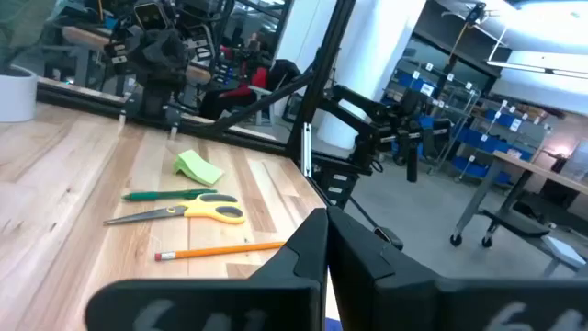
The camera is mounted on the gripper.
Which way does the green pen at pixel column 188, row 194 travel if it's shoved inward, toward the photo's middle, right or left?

right

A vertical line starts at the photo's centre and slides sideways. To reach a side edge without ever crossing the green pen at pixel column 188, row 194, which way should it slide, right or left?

right

